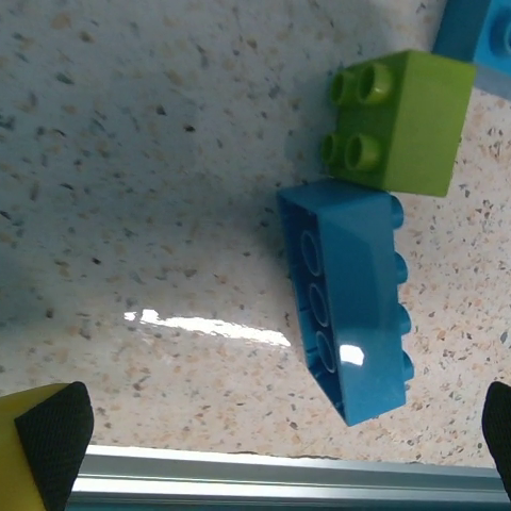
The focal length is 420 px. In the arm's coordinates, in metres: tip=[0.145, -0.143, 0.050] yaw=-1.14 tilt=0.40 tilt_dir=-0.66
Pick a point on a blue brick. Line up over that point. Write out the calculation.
Blue brick: at (351, 299)
Going straight down, the gripper lands at: (242, 327)
Gap right in the image ≈ 0.021 m
Gap up in the image ≈ 0.019 m
Image right, in the arm's axes = (cos(yaw), sin(yaw)) = (cos(-1.14), sin(-1.14)) = (0.418, -0.909)
Image up, in the arm's axes = (-sin(yaw), cos(yaw)) = (0.909, 0.418)
Move = gap right × image right + gap up × image up = 0.021 × (0.418, -0.909) + 0.019 × (0.909, 0.418) = (0.026, -0.011) m
Goal = tip + move = (0.145, -0.143) + (0.026, -0.011) = (0.171, -0.154) m
Distance to move = √(0.026² + (-0.011)²) = 0.028 m
Lined up before the move (within 0.02 m)? 0.028 ≥ 0.02, so no
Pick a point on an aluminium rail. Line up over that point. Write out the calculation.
Aluminium rail: at (293, 473)
Going straight down, the gripper lands at: (242, 327)
Gap right in the image ≈ 0.017 m
Gap up in the image ≈ -0.063 m
Image right, in the arm's axes = (cos(yaw), sin(yaw)) = (cos(-1.14), sin(-1.14)) = (0.418, -0.909)
Image up, in the arm's axes = (-sin(yaw), cos(yaw)) = (0.909, 0.418)
Move = gap right × image right + gap up × image up = 0.017 × (0.418, -0.909) + (-0.063) × (0.909, 0.418) = (-0.050, -0.042) m
Goal = tip + move = (0.145, -0.143) + (-0.050, -0.042) = (0.095, -0.185) m
Distance to move = √((-0.050)² + (-0.042)²) = 0.065 m
Lined up before the move (within 0.02 m)? 0.065 ≥ 0.02, so no
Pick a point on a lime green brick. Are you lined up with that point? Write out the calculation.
Lime green brick: at (399, 121)
Going straight down, the gripper lands at: (242, 327)
Gap right in the image ≈ 0.032 m
Gap up in the image ≈ 0.061 m
Image right, in the arm's axes = (cos(yaw), sin(yaw)) = (cos(-1.14), sin(-1.14)) = (0.418, -0.909)
Image up, in the arm's axes = (-sin(yaw), cos(yaw)) = (0.909, 0.418)
Move = gap right × image right + gap up × image up = 0.032 × (0.418, -0.909) + 0.061 × (0.909, 0.418) = (0.069, -0.004) m
Goal = tip + move = (0.145, -0.143) + (0.069, -0.004) = (0.214, -0.147) m
Distance to move = √(0.069² + (-0.004)²) = 0.069 m
Lined up (within 0.02 m)? 0.069 ≥ 0.02, so no
